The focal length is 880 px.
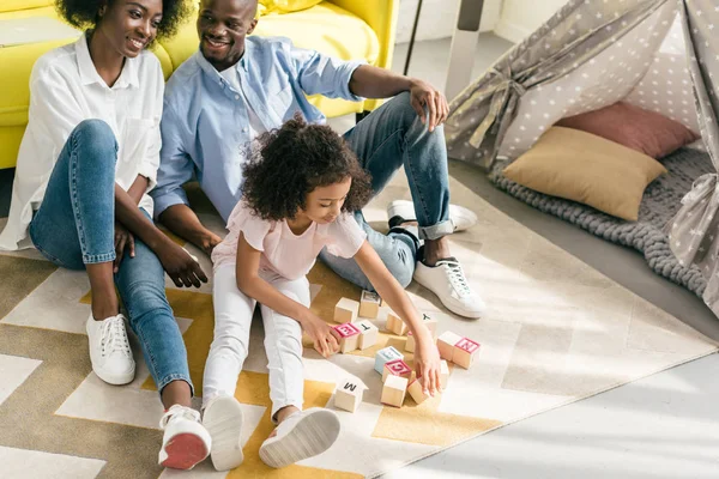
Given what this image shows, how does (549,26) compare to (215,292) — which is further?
(549,26)

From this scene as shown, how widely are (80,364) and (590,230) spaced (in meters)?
1.50

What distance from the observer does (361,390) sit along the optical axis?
69.8 inches

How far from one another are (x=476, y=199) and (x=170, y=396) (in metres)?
1.38

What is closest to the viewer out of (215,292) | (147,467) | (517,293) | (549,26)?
(147,467)

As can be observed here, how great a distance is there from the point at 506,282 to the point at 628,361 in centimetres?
39

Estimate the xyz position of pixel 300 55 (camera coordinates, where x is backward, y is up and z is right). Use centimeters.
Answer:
(-228, 48, -15)

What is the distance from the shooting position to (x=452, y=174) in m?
2.88

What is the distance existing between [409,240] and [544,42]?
0.89 metres

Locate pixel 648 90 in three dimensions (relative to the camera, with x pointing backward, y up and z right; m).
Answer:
(-3.03, 0.51, 1.00)

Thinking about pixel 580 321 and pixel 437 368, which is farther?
pixel 580 321

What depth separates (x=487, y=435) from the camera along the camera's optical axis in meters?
1.75

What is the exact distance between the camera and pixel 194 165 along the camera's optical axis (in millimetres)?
2322

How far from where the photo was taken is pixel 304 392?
1.81 metres

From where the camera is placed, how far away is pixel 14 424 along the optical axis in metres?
1.62

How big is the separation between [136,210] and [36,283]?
327mm

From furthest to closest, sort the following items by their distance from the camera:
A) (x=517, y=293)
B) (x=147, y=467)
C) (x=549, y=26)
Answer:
(x=549, y=26), (x=517, y=293), (x=147, y=467)

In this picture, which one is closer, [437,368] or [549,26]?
[437,368]

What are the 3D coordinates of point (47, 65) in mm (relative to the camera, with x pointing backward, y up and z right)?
(-1913, 379, -679)

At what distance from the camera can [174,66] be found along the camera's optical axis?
241cm

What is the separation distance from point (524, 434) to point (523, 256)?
2.45ft

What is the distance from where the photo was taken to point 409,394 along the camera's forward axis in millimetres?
1836

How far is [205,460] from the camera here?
159cm
